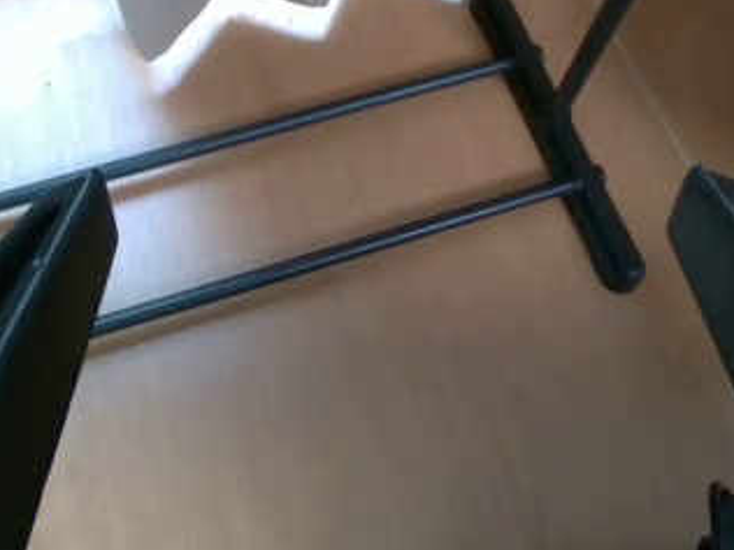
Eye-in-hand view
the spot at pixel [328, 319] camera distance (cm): 77.9
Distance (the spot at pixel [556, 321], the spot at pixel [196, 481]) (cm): 39.0
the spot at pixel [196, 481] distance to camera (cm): 71.7
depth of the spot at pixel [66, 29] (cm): 87.3
